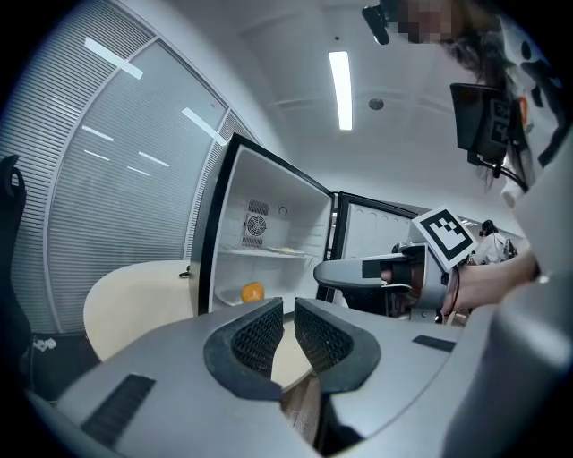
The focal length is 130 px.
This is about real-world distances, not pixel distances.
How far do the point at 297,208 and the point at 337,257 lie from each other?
0.900 ft

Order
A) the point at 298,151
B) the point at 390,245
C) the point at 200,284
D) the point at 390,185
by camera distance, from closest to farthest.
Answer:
the point at 200,284, the point at 390,245, the point at 390,185, the point at 298,151

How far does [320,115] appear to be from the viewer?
6.923 feet

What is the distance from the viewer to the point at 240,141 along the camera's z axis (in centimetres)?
25.6

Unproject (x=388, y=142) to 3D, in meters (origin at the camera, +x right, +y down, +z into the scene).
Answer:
(2.146, -1.865, 2.199)

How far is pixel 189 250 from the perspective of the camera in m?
1.067

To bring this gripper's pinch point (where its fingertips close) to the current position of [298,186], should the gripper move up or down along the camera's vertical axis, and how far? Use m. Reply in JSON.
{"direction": "up", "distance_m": 0.193}

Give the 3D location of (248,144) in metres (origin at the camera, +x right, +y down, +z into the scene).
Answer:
(-0.088, -0.192, 0.269)

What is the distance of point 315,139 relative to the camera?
2.809m

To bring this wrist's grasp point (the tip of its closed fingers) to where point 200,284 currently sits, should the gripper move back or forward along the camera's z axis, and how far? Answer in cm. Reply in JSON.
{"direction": "forward", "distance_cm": 11.4}

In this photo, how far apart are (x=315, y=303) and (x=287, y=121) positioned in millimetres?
3268

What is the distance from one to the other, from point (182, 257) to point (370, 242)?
4.578 ft

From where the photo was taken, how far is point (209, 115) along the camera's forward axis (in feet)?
3.297

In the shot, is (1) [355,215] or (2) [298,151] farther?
(2) [298,151]

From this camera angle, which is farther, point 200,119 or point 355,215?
point 200,119

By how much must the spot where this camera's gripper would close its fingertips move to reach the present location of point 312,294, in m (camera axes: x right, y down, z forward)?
(0.087, 0.190, 0.362)

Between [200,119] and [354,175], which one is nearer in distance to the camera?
[200,119]

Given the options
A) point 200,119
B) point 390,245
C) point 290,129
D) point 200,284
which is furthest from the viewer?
point 290,129

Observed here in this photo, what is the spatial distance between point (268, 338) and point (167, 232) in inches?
49.40

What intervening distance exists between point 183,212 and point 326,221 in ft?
3.832

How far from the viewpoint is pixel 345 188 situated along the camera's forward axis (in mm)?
2552

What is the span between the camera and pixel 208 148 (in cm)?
109.5

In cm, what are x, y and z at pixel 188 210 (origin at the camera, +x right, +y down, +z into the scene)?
(-88.0, -17.0, 104.2)

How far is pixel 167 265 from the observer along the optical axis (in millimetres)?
597

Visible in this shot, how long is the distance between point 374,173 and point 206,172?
2857 mm

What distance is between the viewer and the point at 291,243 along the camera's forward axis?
0.596 meters

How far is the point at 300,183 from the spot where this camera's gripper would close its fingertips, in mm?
353
